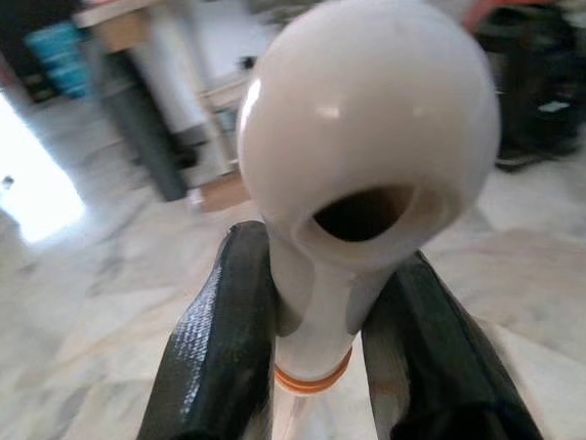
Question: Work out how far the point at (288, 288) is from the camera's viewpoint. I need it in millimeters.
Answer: 73 millimeters from the camera.

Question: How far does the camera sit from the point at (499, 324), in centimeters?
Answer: 92.8 centimeters, roughly.

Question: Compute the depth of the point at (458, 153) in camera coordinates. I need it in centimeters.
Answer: The camera is 6.4 centimeters from the point at (458, 153).

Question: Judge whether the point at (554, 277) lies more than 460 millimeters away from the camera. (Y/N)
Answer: Y

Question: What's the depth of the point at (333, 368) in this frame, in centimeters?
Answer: About 10.3 centimeters.

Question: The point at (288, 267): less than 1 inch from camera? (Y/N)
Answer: N

